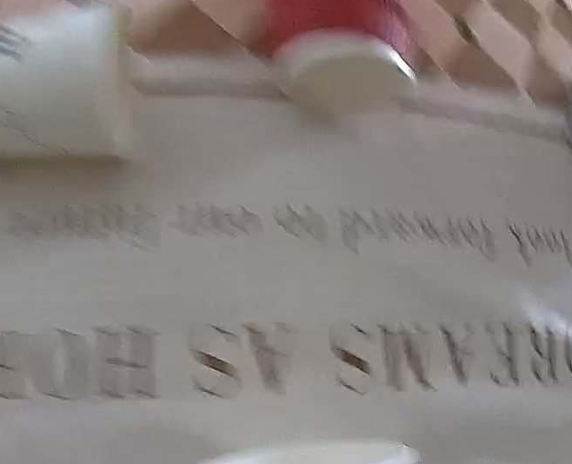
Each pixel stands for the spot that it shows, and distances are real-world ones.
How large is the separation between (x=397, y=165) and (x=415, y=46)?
101mm

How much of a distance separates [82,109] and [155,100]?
0.08 meters

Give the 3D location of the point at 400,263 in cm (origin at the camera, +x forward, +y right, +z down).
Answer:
(26.9, 5.8, 1.5)

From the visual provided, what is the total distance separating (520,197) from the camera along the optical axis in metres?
0.31

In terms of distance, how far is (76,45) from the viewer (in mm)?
206

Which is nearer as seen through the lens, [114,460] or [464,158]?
[114,460]

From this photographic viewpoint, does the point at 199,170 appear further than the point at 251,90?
No

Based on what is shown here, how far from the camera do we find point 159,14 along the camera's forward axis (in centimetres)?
30.4

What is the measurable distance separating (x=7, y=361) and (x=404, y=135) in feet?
0.79

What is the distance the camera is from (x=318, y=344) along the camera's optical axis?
0.798ft

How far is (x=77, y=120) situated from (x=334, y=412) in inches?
6.67

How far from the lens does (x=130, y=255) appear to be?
9.50 inches

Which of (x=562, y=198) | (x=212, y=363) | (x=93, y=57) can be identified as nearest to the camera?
(x=93, y=57)

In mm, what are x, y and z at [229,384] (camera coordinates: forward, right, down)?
(227, -25, 67)

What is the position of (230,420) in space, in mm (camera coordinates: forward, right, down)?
(221, -23, 82)

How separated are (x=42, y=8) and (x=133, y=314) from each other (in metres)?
0.21

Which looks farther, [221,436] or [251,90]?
[251,90]

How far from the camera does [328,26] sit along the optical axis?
0.26 metres

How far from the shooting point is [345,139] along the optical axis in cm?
29.2

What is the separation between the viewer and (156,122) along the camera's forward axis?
0.892 ft

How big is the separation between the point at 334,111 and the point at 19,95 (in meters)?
0.16

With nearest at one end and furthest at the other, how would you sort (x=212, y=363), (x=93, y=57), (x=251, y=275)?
(x=93, y=57), (x=212, y=363), (x=251, y=275)

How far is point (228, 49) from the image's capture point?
0.989 feet
